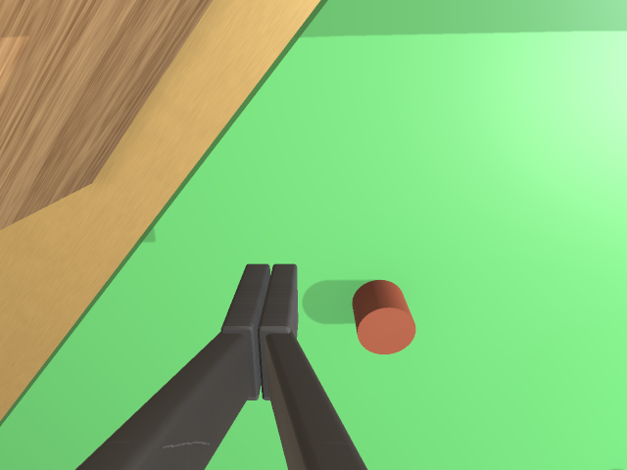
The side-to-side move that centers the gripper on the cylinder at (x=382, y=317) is 4 centimetres right.
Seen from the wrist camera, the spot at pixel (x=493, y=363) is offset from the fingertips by 10 centimetres right.
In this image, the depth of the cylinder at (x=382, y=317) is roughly 15 centimetres.
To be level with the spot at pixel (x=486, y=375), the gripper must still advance 6 centimetres.
